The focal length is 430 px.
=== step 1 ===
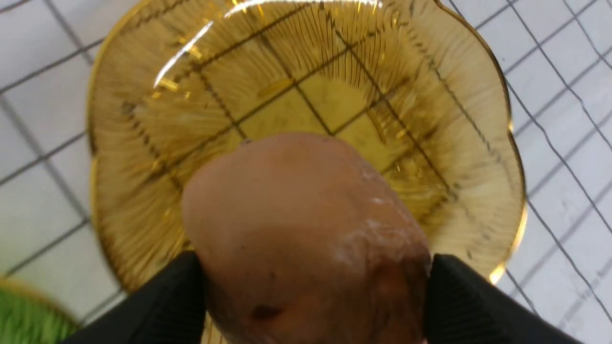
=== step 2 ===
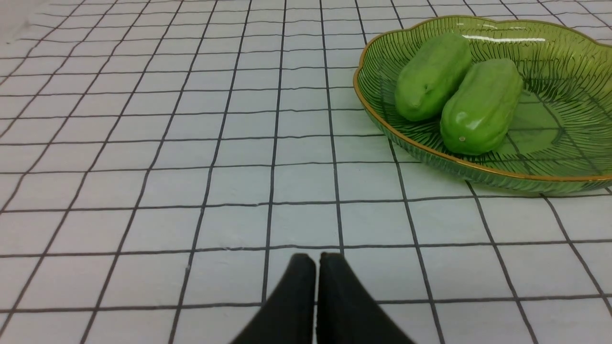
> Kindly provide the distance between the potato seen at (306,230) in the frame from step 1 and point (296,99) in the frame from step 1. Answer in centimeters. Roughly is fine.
19
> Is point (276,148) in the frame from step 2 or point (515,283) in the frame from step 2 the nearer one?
point (515,283) in the frame from step 2
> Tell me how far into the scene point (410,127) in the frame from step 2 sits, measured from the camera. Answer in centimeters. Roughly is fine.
36
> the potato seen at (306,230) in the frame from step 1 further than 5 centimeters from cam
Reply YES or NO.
YES
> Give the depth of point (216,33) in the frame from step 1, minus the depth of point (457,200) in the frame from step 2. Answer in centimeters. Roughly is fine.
-5
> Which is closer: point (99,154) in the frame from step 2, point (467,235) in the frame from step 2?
point (467,235) in the frame from step 2
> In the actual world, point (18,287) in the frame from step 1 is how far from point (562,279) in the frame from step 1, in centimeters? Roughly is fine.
34
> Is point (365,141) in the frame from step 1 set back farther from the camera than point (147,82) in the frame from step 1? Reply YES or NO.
YES
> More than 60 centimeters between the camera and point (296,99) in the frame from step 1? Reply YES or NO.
NO
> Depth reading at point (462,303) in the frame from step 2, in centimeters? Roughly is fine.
25
